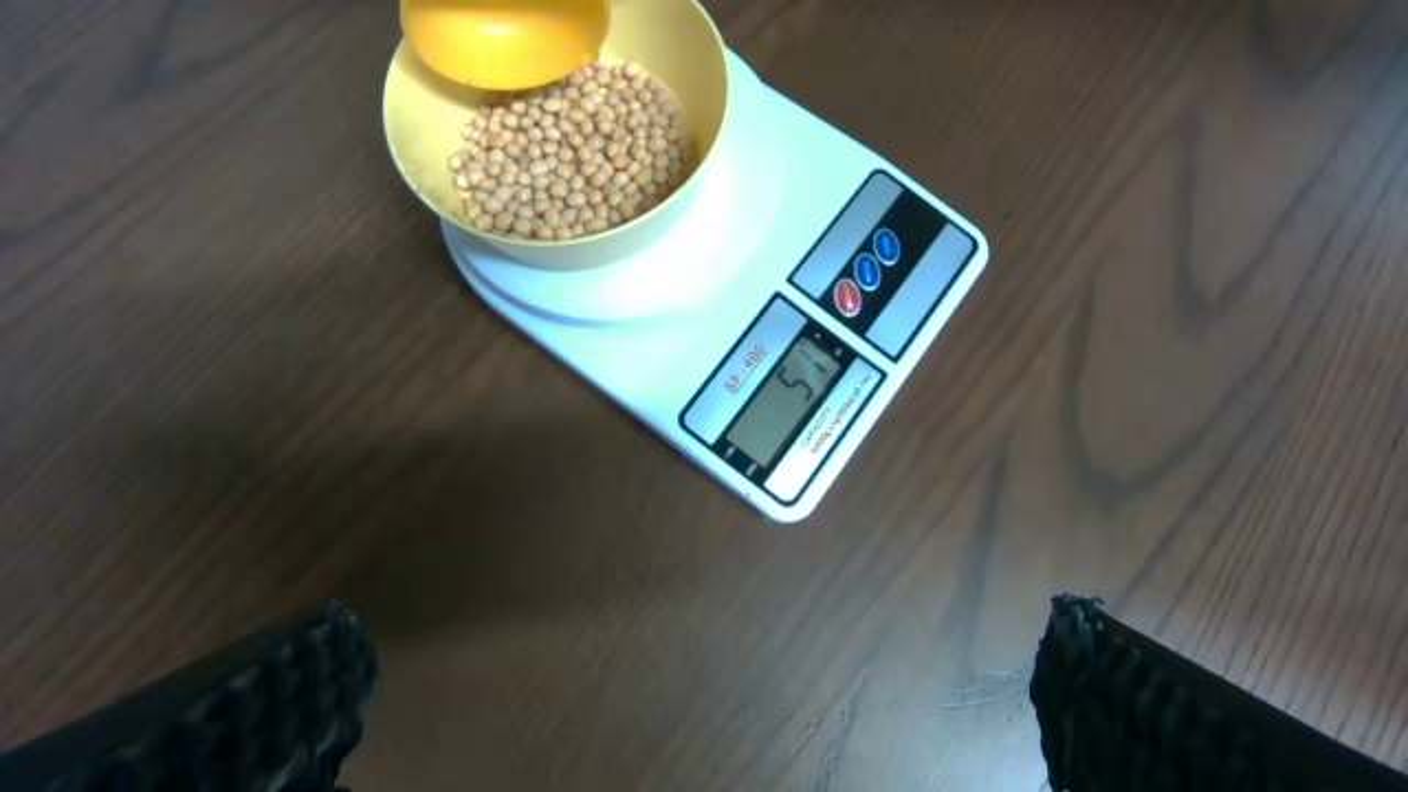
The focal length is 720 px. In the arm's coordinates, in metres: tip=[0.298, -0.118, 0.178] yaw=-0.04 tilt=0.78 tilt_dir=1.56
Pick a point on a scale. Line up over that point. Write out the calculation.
Scale: at (768, 221)
Spot straight below the gripper: (716, 641)
Offset right in the image ≈ 0.020 m
Offset up in the image ≈ 0.162 m
Image right, in the arm's axes = (cos(yaw), sin(yaw)) = (cos(-0.04), sin(-0.04)) = (0.999, -0.040)
Image up, in the arm's axes = (-sin(yaw), cos(yaw)) = (0.040, 0.999)
Move = offset right × image right + offset up × image up = 0.020 × (0.999, -0.040) + 0.162 × (0.040, 0.999) = (0.026, 0.161) m
Target = tip + move = (0.298, -0.118) + (0.026, 0.161) = (0.324, 0.043) m
Length of the move = √(0.026² + 0.161²) = 0.163 m
Lined up before moving (within 0.02 m)? 0.163 ≥ 0.02, so no
